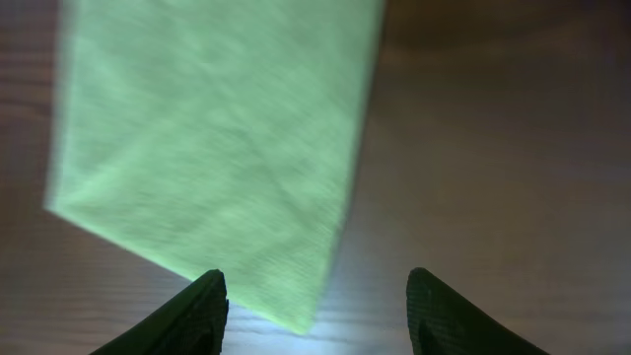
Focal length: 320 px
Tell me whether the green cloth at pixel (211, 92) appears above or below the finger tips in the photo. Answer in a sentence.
In the photo, the green cloth at pixel (211, 92) is above the finger tips.

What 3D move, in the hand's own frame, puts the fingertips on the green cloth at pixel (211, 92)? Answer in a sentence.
I can touch the green cloth at pixel (211, 92) with my fingertips by moving 6.8 cm to the left, 3.4 cm up and 14.3 cm forward.

